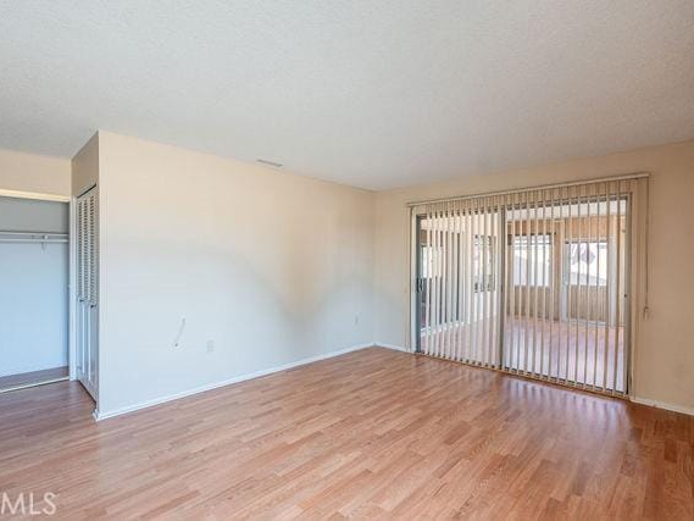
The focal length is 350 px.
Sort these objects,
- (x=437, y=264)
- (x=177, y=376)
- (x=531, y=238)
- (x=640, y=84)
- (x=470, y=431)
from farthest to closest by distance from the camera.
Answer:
1. (x=437, y=264)
2. (x=531, y=238)
3. (x=177, y=376)
4. (x=470, y=431)
5. (x=640, y=84)

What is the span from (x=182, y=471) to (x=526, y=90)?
134 inches

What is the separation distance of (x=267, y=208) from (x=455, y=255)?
2635 mm

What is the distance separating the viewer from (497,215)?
14.9 feet

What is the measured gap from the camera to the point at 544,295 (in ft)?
13.7

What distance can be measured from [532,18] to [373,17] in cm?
74

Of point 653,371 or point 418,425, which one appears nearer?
point 418,425

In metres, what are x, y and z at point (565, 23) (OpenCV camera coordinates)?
(1.03, -1.13, 1.70)

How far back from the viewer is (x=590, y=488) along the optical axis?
220 centimetres

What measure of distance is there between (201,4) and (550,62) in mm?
1870

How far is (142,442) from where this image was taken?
260cm

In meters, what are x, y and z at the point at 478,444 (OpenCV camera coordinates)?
(1.00, 1.41, 2.70)

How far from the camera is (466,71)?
2.10m

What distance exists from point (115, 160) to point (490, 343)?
4.68 meters

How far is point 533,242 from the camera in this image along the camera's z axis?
168 inches

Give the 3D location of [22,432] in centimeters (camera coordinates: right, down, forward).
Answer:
(-263, 139, 270)

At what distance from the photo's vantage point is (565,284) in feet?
13.3

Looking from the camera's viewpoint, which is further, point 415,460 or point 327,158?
point 327,158

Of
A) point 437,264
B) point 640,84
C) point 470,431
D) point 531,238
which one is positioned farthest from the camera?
point 437,264

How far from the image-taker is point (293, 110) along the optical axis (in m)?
2.64

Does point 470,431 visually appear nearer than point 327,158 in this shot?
Yes

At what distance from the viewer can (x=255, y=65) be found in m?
2.02

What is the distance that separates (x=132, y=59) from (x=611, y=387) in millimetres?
5066
